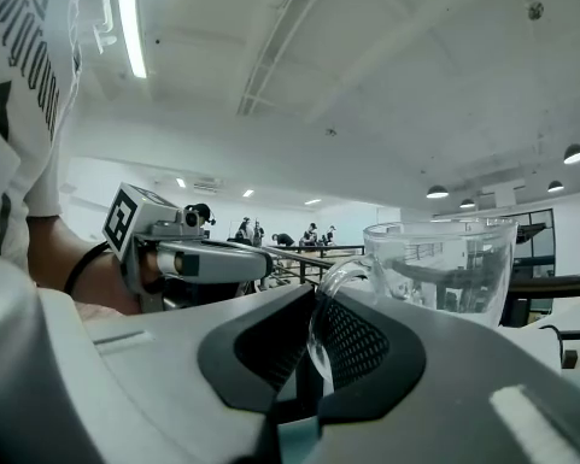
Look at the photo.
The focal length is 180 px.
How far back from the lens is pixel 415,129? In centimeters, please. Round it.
Approximately 283cm.
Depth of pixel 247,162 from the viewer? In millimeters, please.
About 3209mm from the camera.
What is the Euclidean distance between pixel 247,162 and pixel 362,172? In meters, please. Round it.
Around 2.68m.
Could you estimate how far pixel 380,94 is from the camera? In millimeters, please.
Roughly 2227mm.
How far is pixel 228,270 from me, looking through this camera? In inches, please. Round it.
Its depth is about 7in.
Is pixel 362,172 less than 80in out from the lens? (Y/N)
N
